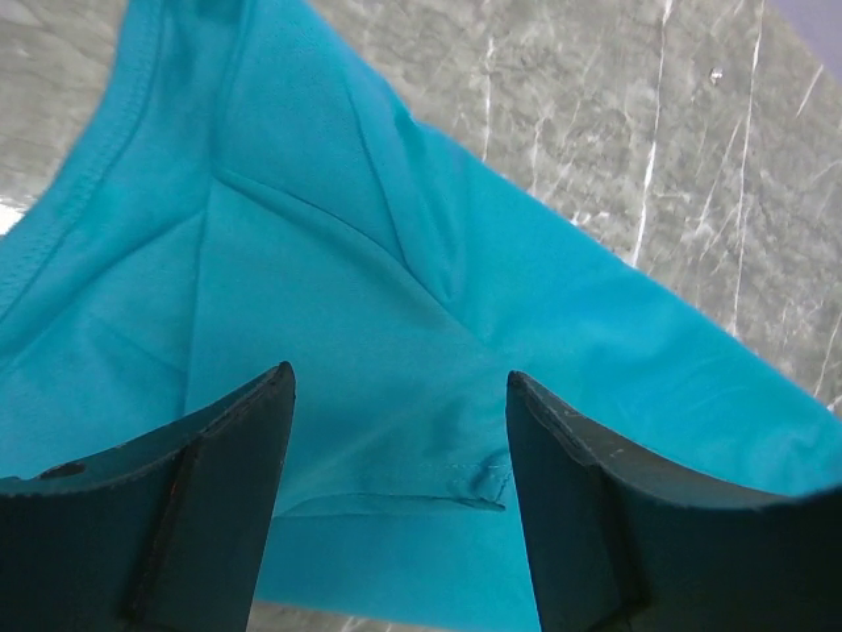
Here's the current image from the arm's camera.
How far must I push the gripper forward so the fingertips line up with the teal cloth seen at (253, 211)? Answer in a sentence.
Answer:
Looking down the gripper's axis, the fingertips are behind the teal cloth seen at (253, 211) by 0.077 m.
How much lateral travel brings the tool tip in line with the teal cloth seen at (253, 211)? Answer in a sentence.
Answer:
The lateral offset of the teal cloth seen at (253, 211) from the gripper fingertips is 0.059 m left.
